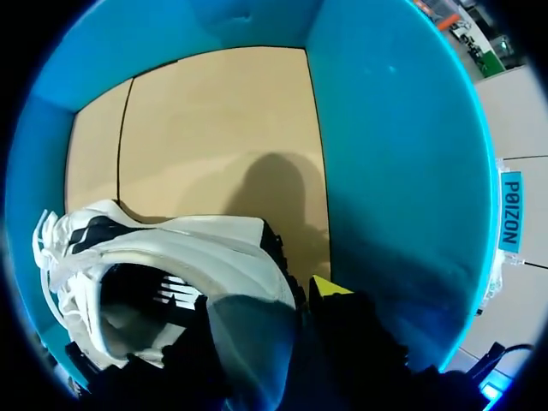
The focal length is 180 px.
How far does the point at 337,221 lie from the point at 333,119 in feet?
0.271

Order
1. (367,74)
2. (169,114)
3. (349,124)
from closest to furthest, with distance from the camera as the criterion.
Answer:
(367,74) → (349,124) → (169,114)

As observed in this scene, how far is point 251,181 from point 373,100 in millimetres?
110

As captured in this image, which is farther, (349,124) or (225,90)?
(225,90)

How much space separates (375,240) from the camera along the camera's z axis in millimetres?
96

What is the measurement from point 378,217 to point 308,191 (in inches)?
2.91

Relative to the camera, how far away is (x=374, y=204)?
0.093 metres

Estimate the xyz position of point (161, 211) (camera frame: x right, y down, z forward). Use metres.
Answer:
(-0.112, 0.001, 0.134)

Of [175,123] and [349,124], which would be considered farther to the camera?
[175,123]

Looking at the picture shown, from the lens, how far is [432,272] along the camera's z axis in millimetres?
53

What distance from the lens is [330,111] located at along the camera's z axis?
126 mm

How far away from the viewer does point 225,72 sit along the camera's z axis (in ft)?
0.440

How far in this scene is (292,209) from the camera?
0.504 ft

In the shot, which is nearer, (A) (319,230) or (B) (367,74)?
(B) (367,74)

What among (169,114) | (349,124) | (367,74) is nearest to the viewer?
(367,74)

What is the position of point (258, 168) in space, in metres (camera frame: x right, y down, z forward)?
(-0.023, -0.035, 0.147)

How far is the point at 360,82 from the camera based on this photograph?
82 millimetres

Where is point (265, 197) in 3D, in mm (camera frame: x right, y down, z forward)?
(-17, -11, 149)

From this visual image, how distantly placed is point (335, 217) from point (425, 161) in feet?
0.320

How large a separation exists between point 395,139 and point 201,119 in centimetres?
15.2

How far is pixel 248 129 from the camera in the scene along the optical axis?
143 millimetres

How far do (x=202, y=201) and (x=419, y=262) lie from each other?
15.5 cm

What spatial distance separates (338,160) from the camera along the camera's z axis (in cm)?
13.0
